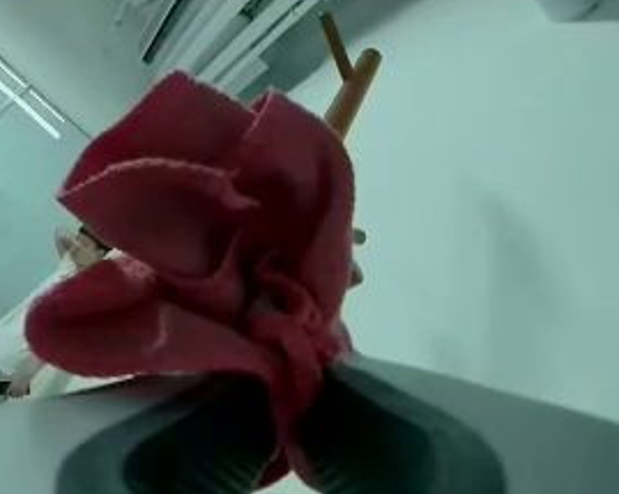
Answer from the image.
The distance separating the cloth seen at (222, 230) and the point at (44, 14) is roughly 295.1 centimetres.
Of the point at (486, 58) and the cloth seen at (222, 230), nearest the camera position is the cloth seen at (222, 230).
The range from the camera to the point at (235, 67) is 168.0 centimetres.
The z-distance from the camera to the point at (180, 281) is 9.0 centimetres.
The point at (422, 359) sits 38.2 centimetres from the camera.
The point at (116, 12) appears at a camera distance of 205.4 centimetres.
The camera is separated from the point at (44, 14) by 173.0 centimetres.
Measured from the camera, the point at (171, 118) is 8.6 centimetres away.
